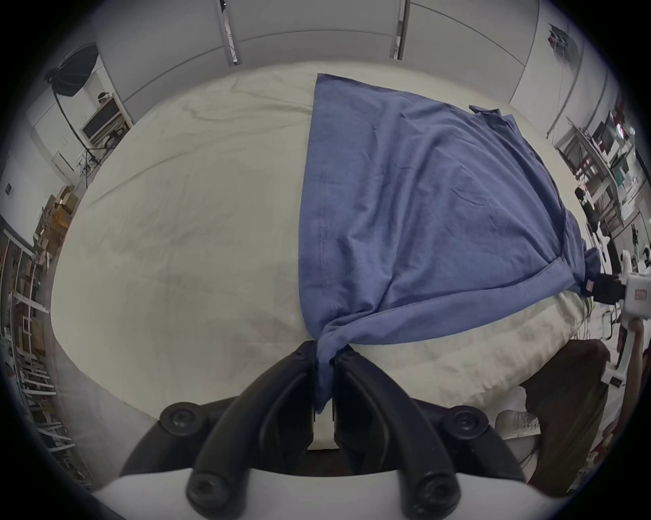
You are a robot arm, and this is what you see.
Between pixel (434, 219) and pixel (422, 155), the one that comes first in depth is pixel (434, 219).
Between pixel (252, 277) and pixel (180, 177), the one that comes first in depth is pixel (252, 277).
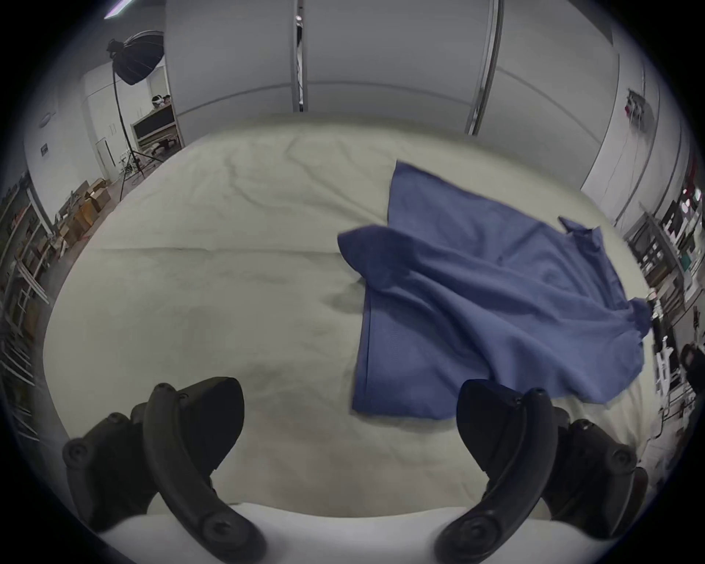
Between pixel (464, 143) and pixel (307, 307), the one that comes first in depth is pixel (307, 307).
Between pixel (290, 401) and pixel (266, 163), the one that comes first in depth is pixel (290, 401).
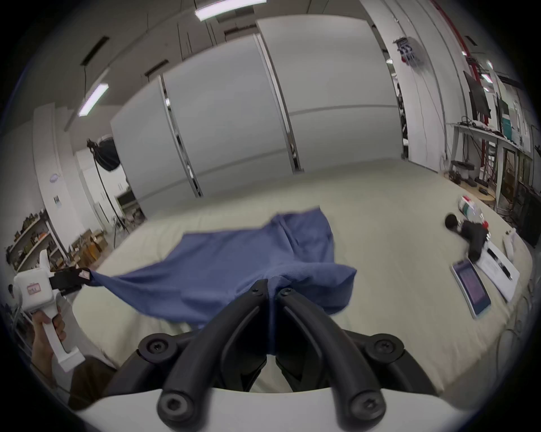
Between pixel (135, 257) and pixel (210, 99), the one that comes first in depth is pixel (135, 257).
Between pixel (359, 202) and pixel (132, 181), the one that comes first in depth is pixel (359, 202).
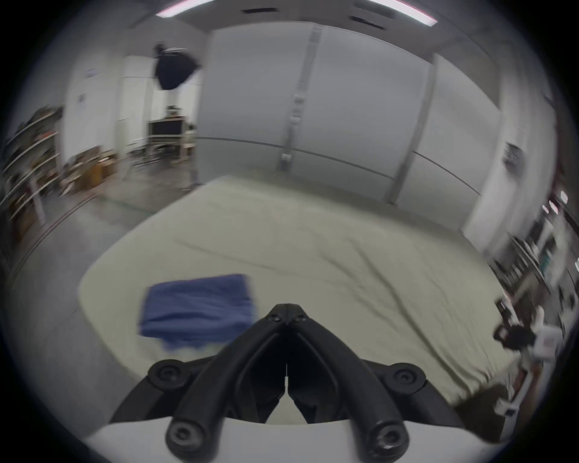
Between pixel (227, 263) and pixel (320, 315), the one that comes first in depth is pixel (320, 315).
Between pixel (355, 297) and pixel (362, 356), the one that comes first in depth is pixel (362, 356).
